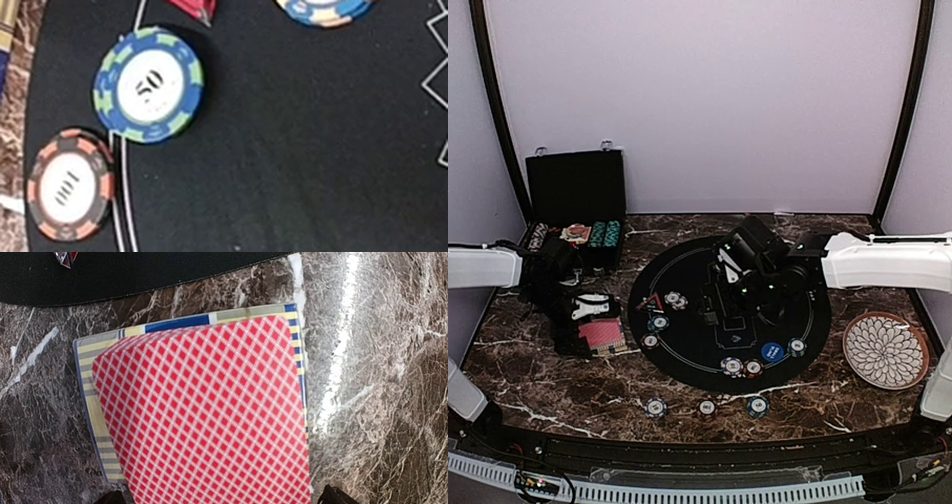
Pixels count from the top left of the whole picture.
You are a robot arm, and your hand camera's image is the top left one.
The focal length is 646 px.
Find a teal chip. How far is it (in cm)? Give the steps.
Pixel: (150, 85)
Edges: (115, 132), (183, 42)
Apparent span = sqrt((183 - 115)^2 + (132 - 42)^2) = 113 px
Real span ≈ 4.1 cm
Distance = focal length * real span / apparent span = 646 * 4.1 / 113 = 23.4 cm
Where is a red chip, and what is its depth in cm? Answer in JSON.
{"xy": [72, 185], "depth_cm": 23.3}
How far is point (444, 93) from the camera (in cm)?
20.3
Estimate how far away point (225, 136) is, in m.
0.224
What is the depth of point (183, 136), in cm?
22.9
